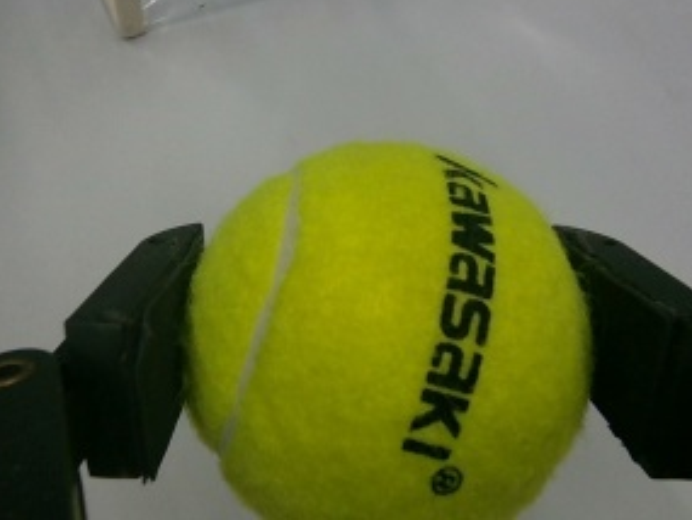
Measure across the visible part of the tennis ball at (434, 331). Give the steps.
True size ~ 5.8 cm
Edges: (190, 331), (588, 331)
Size in the image = 588 - 190 = 398 px
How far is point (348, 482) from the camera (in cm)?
6.7
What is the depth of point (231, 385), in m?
0.072
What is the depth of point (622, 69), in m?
0.222
